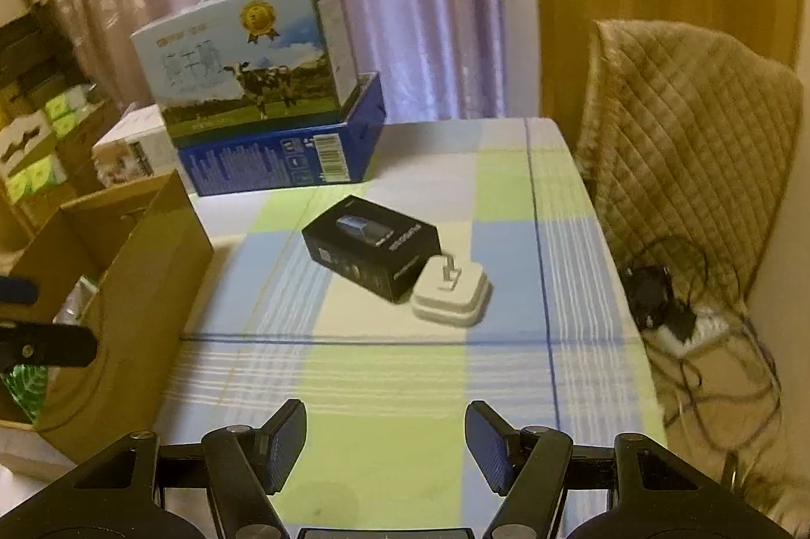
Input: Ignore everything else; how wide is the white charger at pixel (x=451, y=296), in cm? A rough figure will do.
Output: about 7 centimeters
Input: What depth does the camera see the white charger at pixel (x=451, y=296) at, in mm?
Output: about 386 millimeters
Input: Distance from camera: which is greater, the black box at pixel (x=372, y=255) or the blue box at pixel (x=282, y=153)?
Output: the blue box
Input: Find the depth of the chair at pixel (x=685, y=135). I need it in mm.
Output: about 537 millimeters
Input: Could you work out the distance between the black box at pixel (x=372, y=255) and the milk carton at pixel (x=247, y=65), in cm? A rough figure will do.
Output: about 31 centimeters
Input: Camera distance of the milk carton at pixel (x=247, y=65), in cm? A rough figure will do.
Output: about 47 centimeters
